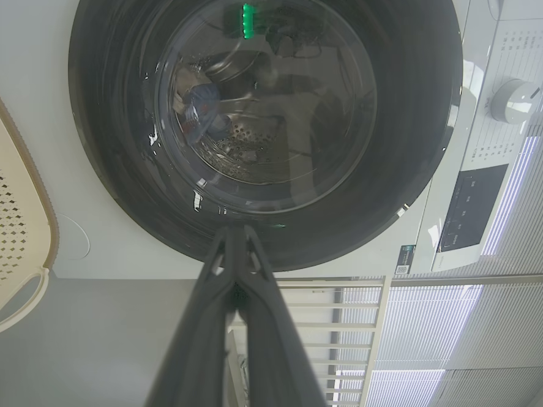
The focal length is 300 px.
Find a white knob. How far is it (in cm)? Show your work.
Location: (515, 101)
Opposite edges: (507, 122), (522, 81)
Size in pixels = √((522 - 507)² + (122 - 81)²) = 44 px
True size ≈ 5.1 cm
Distance from the camera = focal length · true size / size in pixels = 300 · 5.1 / 44 = 34.8 cm
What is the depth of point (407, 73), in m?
0.33
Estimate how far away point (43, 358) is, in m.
0.56
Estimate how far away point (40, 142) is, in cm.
43.7
